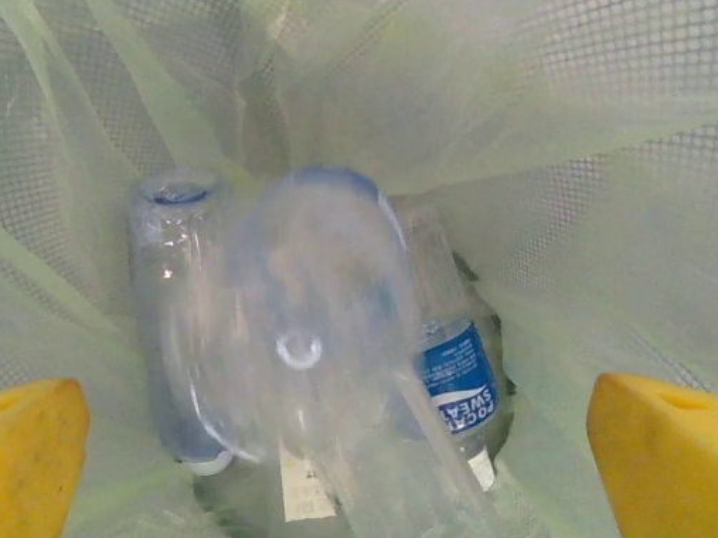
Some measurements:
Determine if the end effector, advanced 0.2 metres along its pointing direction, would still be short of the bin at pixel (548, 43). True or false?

False.

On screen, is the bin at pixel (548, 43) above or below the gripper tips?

Above.

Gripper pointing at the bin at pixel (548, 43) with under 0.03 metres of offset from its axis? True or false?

False.

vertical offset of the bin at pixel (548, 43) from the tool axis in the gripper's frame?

Up 0.044 metres.

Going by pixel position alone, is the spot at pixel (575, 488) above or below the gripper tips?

Below.

